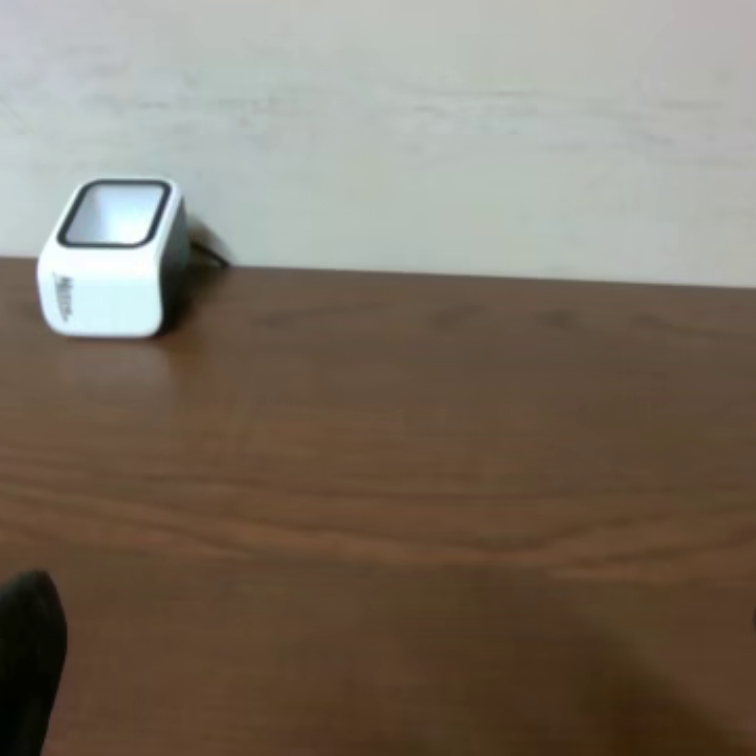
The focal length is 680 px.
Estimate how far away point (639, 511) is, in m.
0.352
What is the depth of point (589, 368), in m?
0.474
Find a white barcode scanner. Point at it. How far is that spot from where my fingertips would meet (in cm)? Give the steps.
Where the fingertips would meet: pixel (395, 625), depth: about 9.5 cm
White barcode scanner: pixel (116, 248), depth: about 47.7 cm
Forward = object depth - fingertip depth = 47.7 - 9.5 = 38.2 cm
Right of the fingertips: about -19.7 cm
Down from the fingertips: about -12.3 cm
Total distance = sqrt(forward^2 + right^2 + down^2) = sqrt(38.2^2 + (-19.7)^2 + (-12.3)^2) = 44.7 cm
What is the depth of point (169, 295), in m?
0.509
